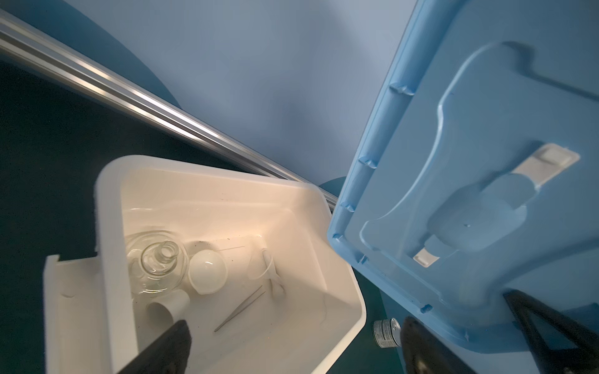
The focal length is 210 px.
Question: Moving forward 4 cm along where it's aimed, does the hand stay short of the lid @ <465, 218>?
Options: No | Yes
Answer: Yes

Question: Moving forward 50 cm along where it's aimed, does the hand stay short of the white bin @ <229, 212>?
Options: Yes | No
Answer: No

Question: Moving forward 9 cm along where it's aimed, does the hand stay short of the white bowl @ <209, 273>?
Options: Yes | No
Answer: Yes

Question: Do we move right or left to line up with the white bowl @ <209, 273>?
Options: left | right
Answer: left

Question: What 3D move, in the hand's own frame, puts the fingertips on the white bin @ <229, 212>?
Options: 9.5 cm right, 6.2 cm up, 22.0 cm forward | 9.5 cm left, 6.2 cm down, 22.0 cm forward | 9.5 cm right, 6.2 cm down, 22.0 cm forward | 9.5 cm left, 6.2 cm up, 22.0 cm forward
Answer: 9.5 cm left, 6.2 cm down, 22.0 cm forward

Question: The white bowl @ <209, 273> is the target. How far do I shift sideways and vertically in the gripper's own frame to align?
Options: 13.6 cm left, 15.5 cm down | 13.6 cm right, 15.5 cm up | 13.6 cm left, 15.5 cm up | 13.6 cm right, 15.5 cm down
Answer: 13.6 cm left, 15.5 cm down

